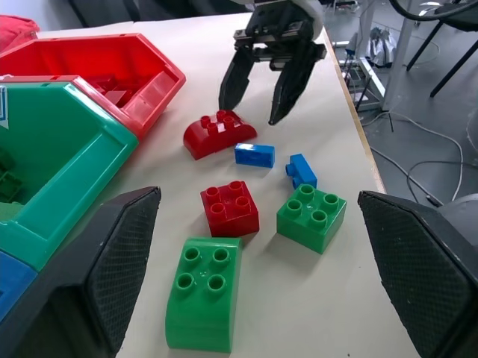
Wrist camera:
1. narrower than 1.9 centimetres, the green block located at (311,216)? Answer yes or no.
No
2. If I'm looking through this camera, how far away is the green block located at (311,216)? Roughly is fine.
About 17 centimetres
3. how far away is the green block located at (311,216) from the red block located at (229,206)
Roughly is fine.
About 5 centimetres
